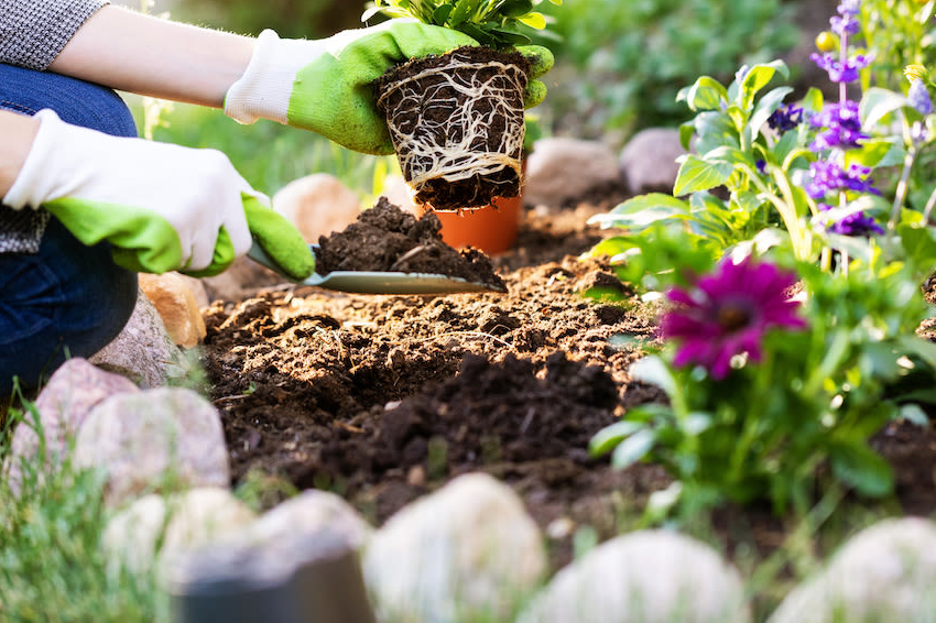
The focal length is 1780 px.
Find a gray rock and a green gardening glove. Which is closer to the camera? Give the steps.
Gray rock: at (153, 443), depth ≈ 89.6 cm
Green gardening glove: at (345, 79), depth ≈ 111.5 cm
Comparison: 89.6 < 111.5
Closer: gray rock
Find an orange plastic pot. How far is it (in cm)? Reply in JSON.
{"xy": [482, 226], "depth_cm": 146.6}
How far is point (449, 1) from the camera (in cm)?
113.1
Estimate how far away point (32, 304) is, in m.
1.019
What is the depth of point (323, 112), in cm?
111.4
